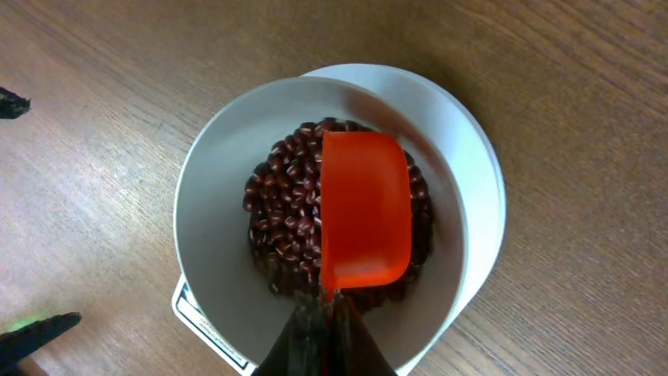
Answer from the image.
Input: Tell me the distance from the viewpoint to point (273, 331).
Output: Roughly 15.7 cm.
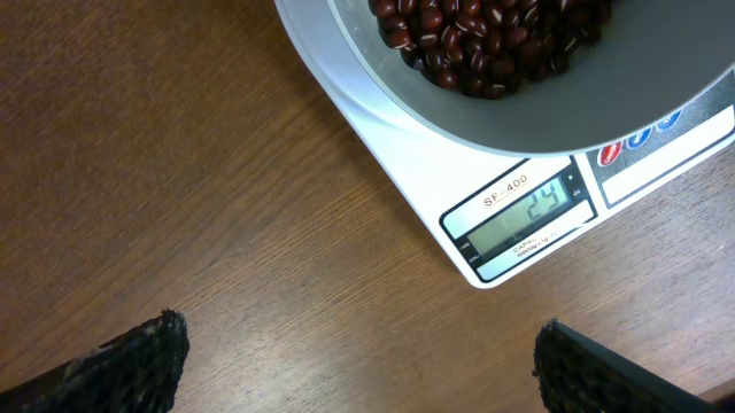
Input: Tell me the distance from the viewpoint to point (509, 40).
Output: Roughly 12.2 cm.
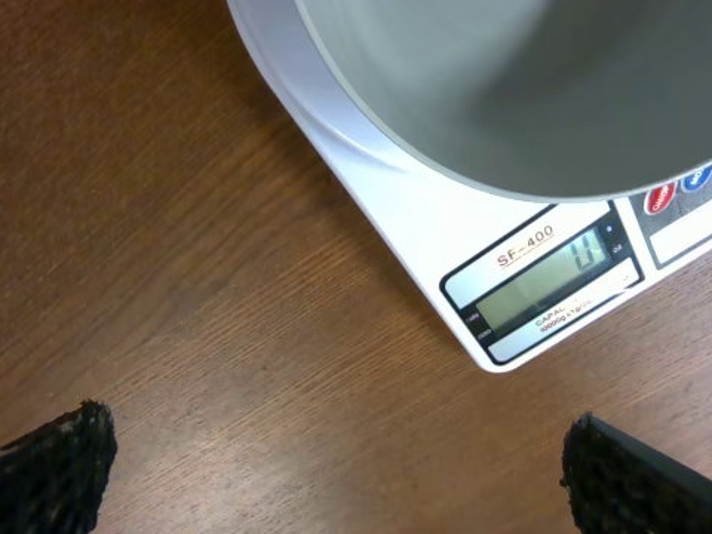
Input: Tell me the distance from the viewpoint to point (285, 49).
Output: Roughly 12.9 cm.
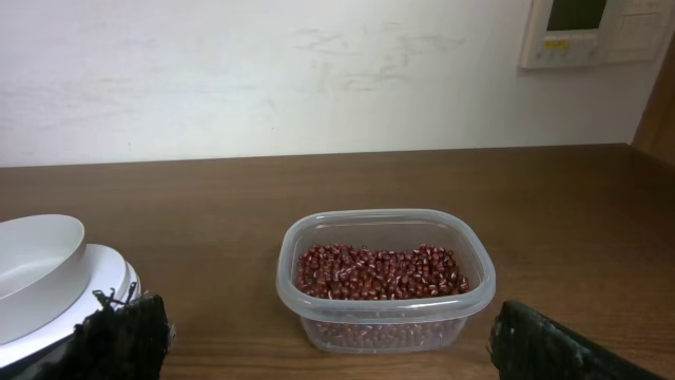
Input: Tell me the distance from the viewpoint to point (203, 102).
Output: Roughly 58.5 cm.
